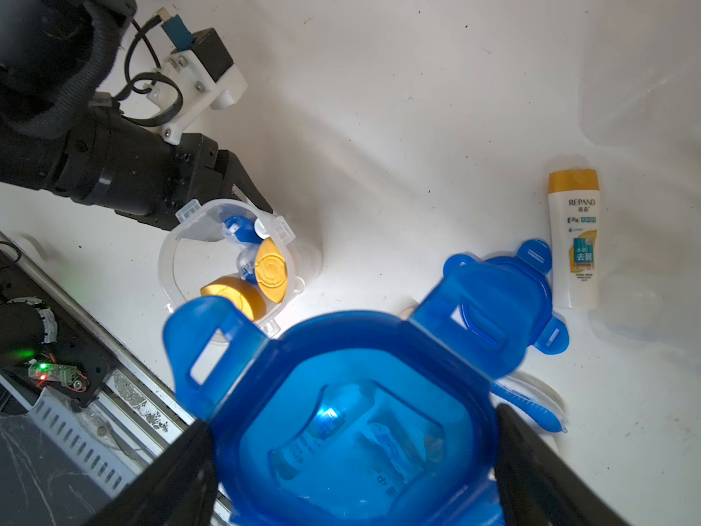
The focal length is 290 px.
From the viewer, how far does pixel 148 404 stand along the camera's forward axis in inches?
12.86

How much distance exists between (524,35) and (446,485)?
37.7 centimetres

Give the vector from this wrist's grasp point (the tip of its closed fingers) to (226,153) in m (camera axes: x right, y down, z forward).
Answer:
(-0.099, -0.130, 0.135)

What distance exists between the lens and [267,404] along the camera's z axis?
0.079 meters

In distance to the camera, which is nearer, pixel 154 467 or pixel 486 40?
pixel 154 467

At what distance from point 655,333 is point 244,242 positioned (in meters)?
0.391

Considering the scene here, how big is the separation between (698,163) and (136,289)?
591mm

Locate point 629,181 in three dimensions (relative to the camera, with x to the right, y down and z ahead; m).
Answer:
(0.275, -0.075, 0.287)

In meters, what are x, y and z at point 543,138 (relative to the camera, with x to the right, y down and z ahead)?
(0.194, -0.117, 0.293)

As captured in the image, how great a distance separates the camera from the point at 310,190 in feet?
1.023

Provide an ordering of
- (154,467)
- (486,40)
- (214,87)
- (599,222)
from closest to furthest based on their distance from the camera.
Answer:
(154,467) < (214,87) < (599,222) < (486,40)

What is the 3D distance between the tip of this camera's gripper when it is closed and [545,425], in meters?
0.281

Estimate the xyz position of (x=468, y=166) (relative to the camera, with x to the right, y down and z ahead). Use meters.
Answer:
(0.120, -0.092, 0.299)

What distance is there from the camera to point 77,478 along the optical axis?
0.332m

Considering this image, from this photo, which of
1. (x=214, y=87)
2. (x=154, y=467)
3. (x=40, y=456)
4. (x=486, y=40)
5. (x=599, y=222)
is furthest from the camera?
(x=40, y=456)

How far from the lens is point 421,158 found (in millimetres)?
302

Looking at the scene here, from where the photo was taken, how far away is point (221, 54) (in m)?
0.221

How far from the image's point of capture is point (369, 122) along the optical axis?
1.006 ft

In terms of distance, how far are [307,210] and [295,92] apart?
11.9 cm

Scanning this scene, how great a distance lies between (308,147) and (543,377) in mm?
324

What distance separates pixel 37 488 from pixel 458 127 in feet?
1.931

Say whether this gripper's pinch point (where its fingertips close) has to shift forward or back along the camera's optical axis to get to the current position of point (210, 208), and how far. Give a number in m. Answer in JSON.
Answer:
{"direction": "forward", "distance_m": 0.119}

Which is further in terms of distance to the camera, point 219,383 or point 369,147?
point 369,147

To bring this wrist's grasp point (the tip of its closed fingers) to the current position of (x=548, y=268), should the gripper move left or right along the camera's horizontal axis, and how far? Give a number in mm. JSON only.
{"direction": "right", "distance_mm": 193}

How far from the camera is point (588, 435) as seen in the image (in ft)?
0.951

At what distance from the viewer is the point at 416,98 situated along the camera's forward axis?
30.3 centimetres

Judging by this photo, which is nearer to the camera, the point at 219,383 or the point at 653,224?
the point at 219,383
